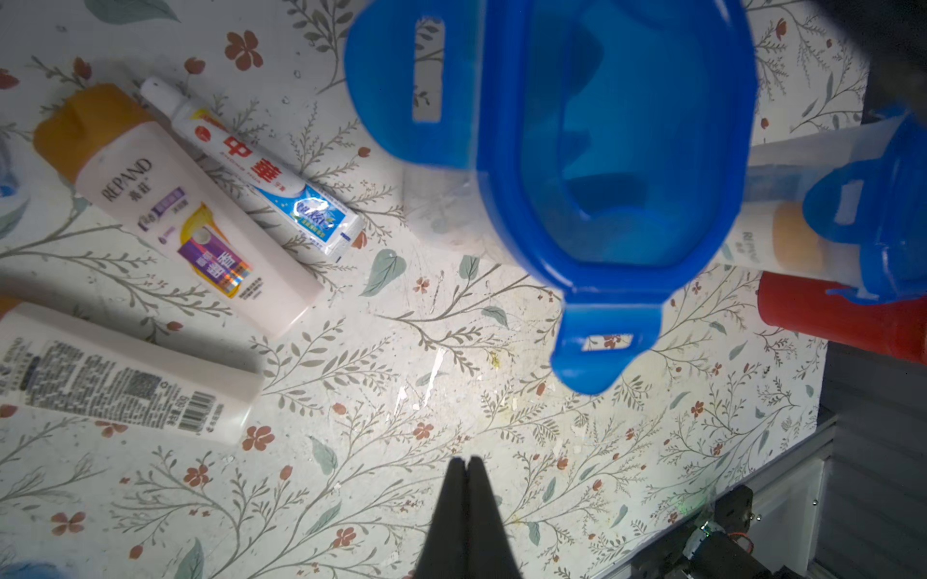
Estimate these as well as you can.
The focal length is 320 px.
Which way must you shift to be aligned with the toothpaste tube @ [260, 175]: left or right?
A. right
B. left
B
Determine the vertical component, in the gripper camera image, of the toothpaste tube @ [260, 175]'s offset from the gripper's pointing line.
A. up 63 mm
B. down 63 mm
A
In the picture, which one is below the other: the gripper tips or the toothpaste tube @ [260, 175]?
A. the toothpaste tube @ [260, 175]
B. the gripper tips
B
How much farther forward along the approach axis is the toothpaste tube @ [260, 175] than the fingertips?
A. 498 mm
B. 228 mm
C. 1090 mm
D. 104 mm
D
